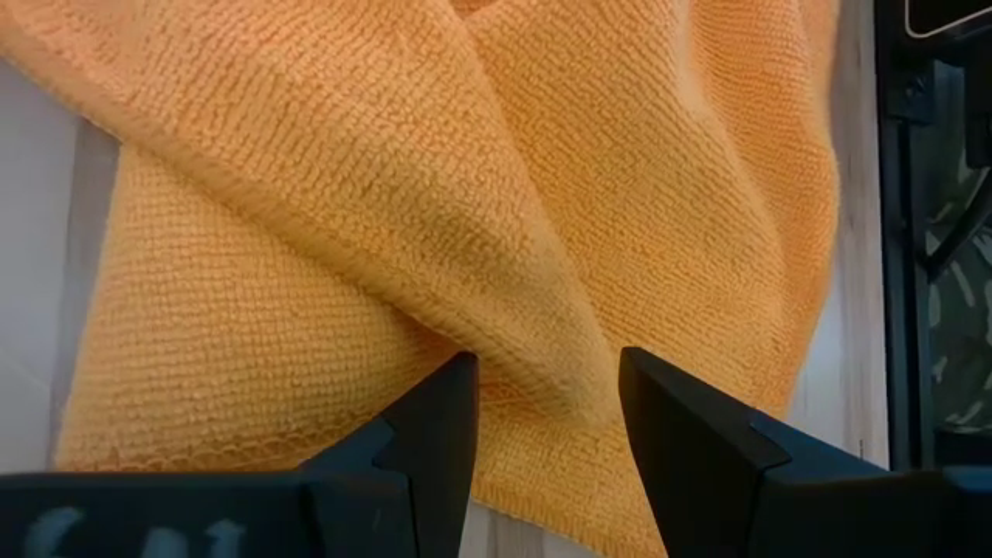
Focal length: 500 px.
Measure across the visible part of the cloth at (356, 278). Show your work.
Actual size ~ 18.2 cm
Opposite edges: (98, 278), (826, 278)
Size in the image = 826 - 98 = 728 px
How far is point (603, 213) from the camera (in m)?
0.127
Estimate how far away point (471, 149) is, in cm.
9.9
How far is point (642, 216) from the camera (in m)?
0.131
